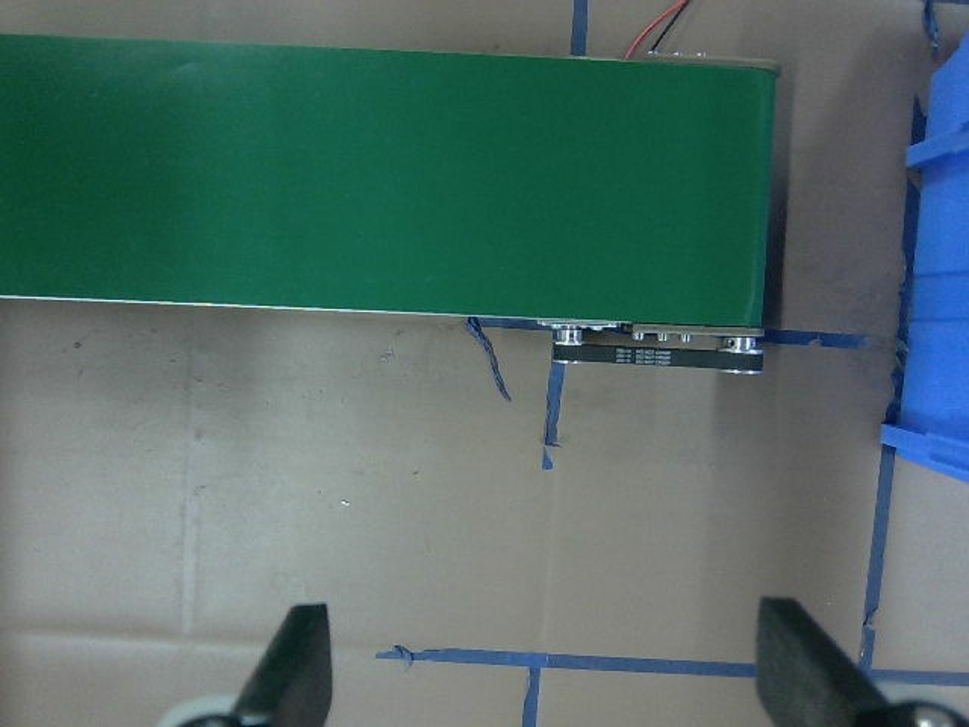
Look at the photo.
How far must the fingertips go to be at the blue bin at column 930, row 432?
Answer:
~39.6 cm.
